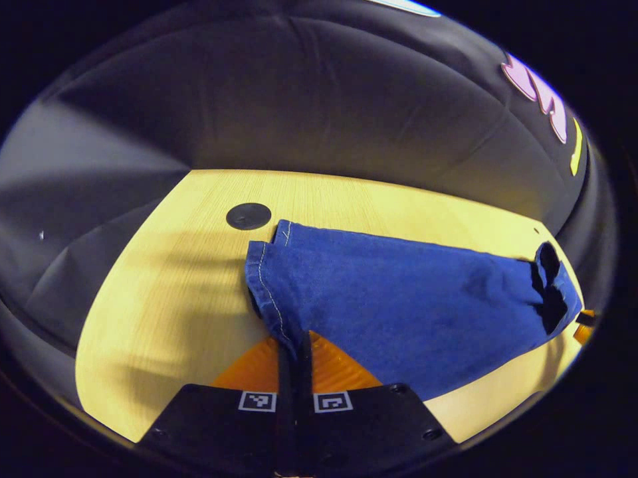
Estimate how far from the lens pixel column 262, row 151 is.
(a) 11 inches (b) 6 inches
Answer:
(a) 11 inches
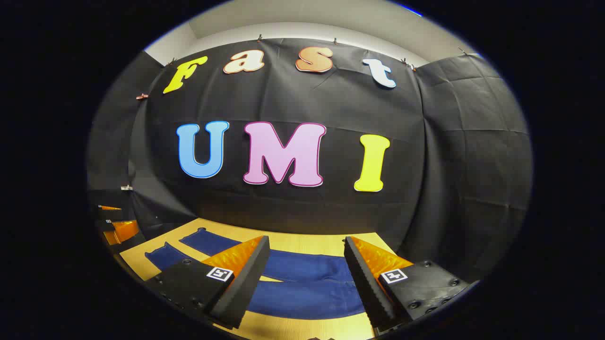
Estimate how far from the lens pixel column 395, row 149 is.
(a) 26 inches (b) 39 inches
Answer:
(a) 26 inches
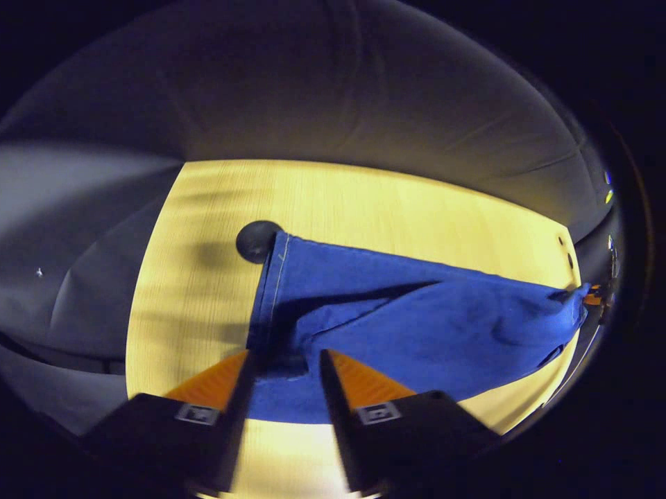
Estimate how far from the lens pixel column 420, row 258 is.
(a) 13 inches (b) 44 inches (c) 24 inches
Answer:
(a) 13 inches
